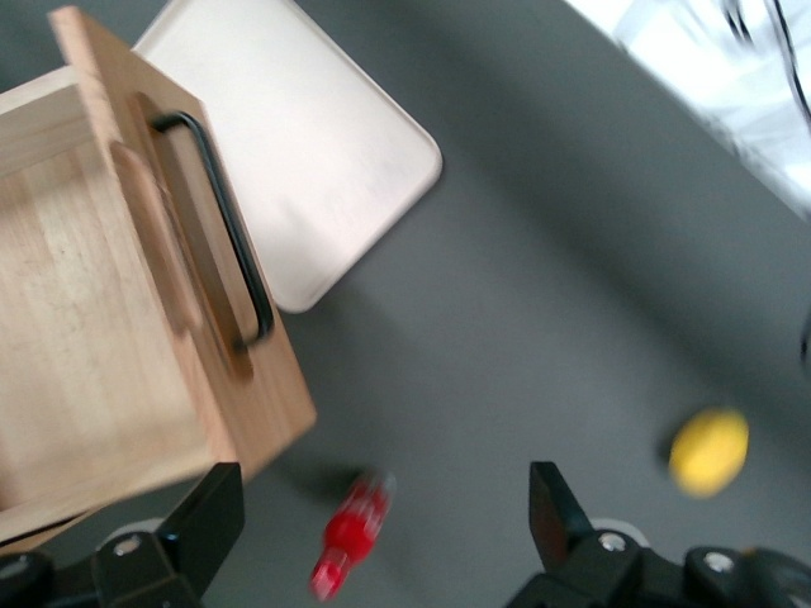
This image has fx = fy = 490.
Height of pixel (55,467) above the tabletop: 24 centimeters
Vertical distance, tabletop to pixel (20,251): 24 centimeters
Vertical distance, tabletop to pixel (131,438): 24 centimeters
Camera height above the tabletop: 58 centimeters
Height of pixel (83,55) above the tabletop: 34 centimeters
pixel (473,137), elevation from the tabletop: 0 centimeters
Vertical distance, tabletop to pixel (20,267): 24 centimeters
